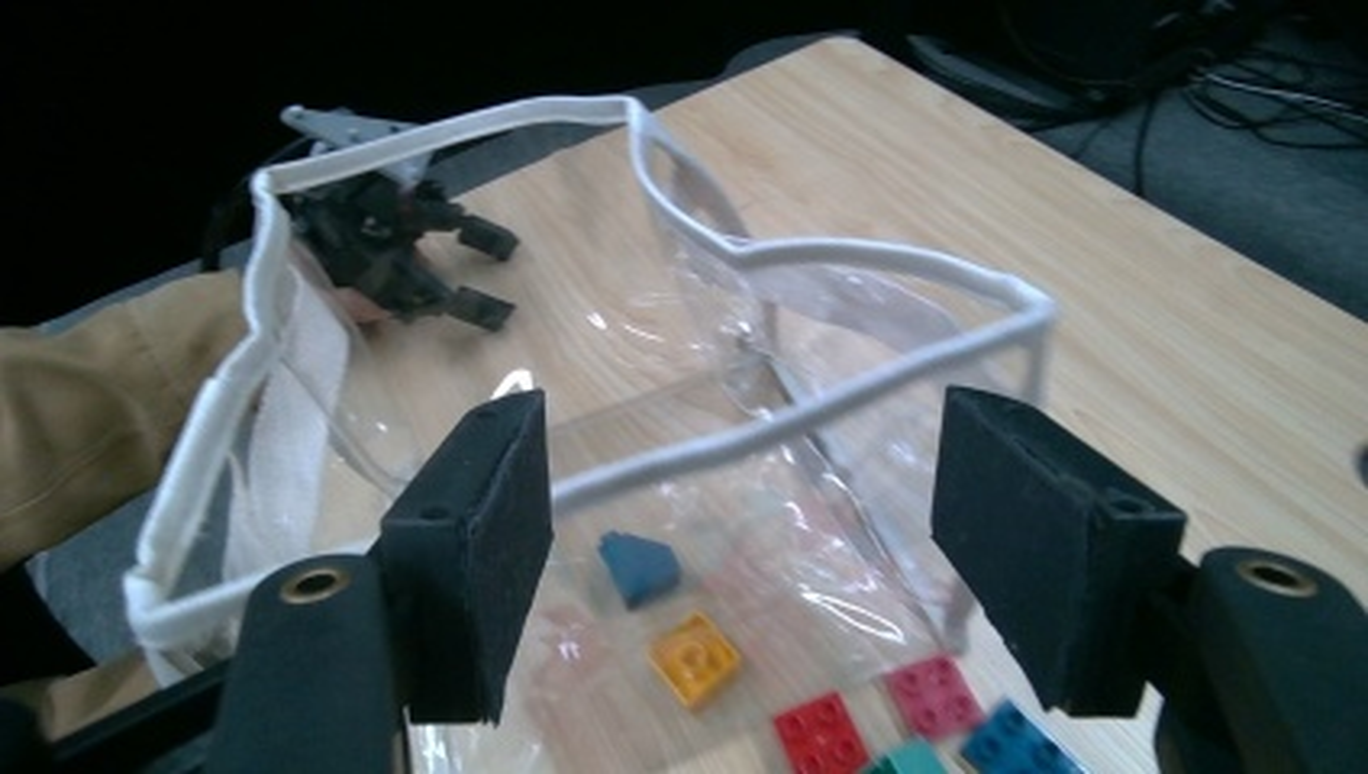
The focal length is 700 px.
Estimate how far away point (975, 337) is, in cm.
17.3
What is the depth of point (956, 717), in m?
0.30
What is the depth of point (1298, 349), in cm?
40.7
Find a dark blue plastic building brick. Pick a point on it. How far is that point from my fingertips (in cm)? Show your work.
Where the fingertips would meet: pixel (738, 428), depth ≈ 11.2 cm
Dark blue plastic building brick: pixel (640, 556), depth ≈ 35.8 cm
Ahead = object depth - fingertip depth = 35.8 - 11.2 = 24.6 cm
Right of the fingertips ≈ -3.0 cm
Down from the fingertips ≈ 8.0 cm
Total distance = √(ahead² + right² + down²) = √(24.6² + (-3.0)² + 8.0²) = 26.0 cm
